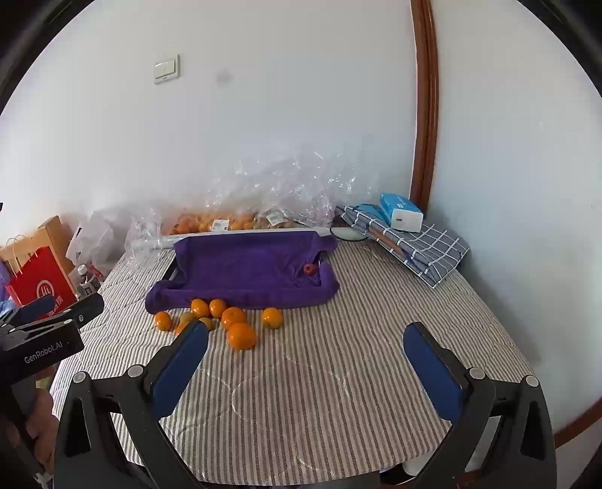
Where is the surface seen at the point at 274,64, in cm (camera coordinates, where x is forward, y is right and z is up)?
(48.5, -8.6, 54.2)

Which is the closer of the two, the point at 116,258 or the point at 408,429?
the point at 408,429

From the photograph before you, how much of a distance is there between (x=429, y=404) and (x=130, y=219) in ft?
3.130

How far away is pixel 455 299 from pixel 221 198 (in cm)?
66.4

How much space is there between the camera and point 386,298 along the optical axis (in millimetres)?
415

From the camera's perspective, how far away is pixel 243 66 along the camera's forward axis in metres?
0.475

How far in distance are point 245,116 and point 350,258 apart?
1.601 ft

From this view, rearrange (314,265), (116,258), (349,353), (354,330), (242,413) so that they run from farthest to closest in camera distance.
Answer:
(116,258) > (314,265) > (354,330) > (349,353) > (242,413)

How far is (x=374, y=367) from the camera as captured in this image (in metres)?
0.297

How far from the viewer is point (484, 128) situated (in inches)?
15.19

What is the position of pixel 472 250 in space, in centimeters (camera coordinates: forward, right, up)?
(51.7, 46.1, 1.5)

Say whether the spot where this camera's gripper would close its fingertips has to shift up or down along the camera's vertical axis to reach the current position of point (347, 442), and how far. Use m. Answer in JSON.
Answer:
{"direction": "down", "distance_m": 0.186}

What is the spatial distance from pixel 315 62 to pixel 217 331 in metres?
0.718

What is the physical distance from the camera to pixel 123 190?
592 millimetres

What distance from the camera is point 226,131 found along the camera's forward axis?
22.50 inches

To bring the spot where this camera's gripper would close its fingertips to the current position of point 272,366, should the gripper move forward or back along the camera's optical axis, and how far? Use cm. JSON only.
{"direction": "forward", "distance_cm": 17.2}

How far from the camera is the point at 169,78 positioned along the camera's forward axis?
44.4 cm

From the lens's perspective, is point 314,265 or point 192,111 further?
point 192,111

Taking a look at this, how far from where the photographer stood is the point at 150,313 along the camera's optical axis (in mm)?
364

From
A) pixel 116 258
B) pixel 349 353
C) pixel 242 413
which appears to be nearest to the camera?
pixel 242 413

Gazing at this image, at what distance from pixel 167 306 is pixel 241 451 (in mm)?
300

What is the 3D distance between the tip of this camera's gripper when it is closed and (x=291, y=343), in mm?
230

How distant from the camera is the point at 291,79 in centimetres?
51.7

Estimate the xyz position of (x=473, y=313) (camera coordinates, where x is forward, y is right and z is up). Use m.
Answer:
(0.363, 0.334, -0.115)

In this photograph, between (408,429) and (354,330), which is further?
(354,330)

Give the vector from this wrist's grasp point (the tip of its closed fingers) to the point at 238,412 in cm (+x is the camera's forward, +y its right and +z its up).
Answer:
(11.0, -8.7, -16.3)

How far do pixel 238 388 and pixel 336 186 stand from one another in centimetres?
50.1
